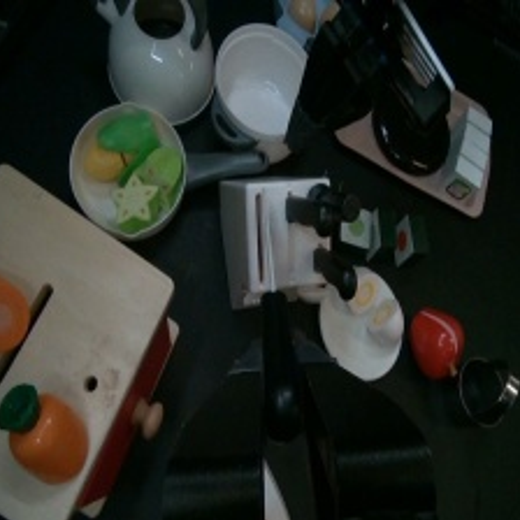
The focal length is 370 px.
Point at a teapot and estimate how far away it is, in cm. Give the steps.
Position in the image: (161, 54)
Endpoints: (110, 62), (212, 62)
Size in pixels = 212 - 110 = 102 px
True size ≈ 10.7 cm
Distance = focal length * true size / size in pixels = 370 * 10.7 / 102 = 38.8 cm
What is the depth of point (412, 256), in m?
0.40
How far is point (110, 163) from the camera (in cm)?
35.5
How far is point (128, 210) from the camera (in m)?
0.35
